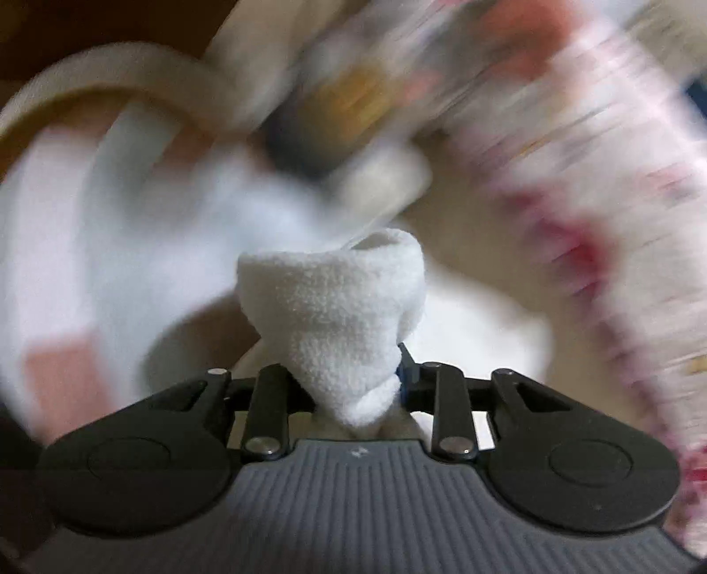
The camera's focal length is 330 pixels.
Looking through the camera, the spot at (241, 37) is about 210 mm away.
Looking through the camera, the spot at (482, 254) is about 465 mm away.
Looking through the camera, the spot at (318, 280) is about 80 mm away.
